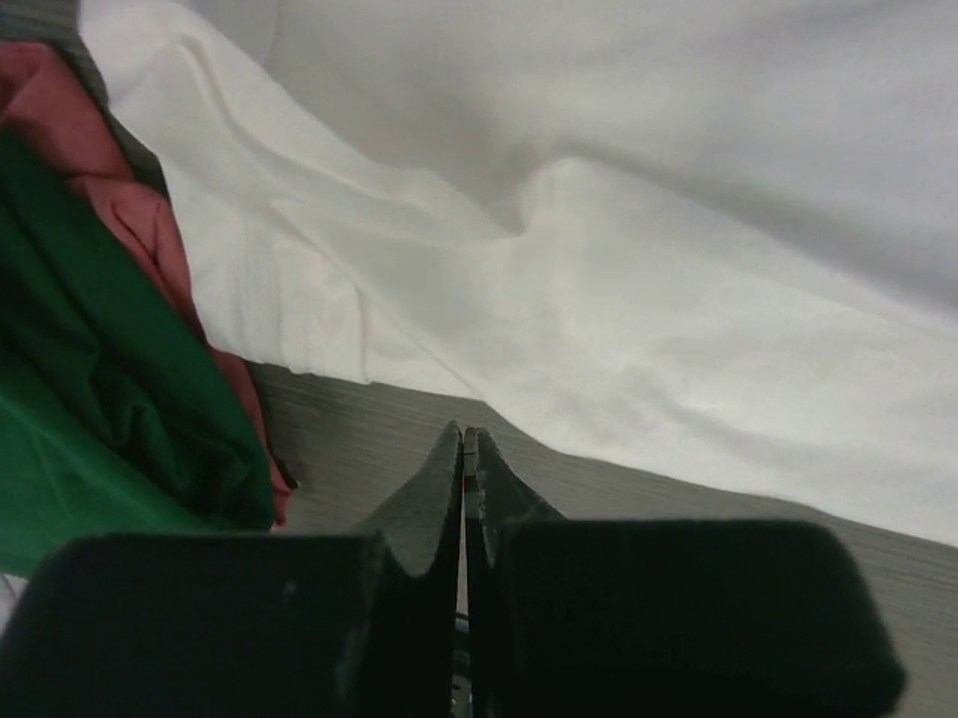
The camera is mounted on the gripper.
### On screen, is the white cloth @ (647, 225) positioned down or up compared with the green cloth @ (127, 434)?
up

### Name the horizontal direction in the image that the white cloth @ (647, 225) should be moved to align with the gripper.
left

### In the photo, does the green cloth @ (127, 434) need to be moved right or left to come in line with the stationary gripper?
right

